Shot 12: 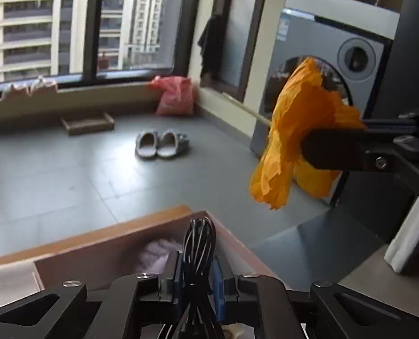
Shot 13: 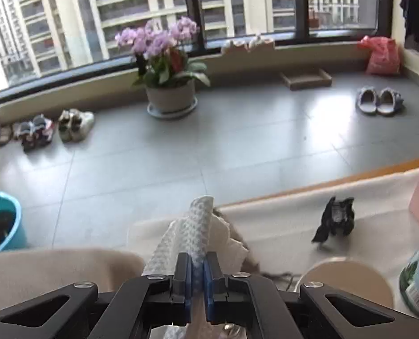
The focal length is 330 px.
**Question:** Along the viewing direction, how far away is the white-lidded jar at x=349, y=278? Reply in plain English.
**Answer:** 0.22 m from the camera.

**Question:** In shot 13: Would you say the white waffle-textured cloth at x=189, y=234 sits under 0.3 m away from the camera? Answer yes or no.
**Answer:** yes

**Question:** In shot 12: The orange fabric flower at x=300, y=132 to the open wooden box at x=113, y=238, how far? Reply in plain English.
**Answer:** Estimated: 0.21 m.

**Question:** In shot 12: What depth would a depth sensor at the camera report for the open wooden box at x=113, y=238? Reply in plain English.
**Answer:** The open wooden box at x=113, y=238 sits about 0.30 m away.

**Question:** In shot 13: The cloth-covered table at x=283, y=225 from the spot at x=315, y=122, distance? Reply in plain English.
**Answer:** Around 1.31 m.

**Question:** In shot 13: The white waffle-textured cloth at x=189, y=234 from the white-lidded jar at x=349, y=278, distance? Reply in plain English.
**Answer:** Approximately 0.14 m.

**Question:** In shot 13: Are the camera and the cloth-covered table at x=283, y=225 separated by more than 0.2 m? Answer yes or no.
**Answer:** yes

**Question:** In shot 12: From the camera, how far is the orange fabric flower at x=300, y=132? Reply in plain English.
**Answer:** Close to 0.15 m.

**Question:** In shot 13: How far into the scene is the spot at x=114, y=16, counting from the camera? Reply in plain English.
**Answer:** It's roughly 1.82 m from the lens.

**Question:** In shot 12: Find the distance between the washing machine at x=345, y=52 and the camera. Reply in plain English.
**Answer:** It's about 1.29 m away.

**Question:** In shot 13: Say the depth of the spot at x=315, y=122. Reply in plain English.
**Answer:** It's roughly 1.60 m from the lens.

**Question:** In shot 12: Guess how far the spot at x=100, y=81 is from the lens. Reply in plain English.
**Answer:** I'd estimate 2.01 m.

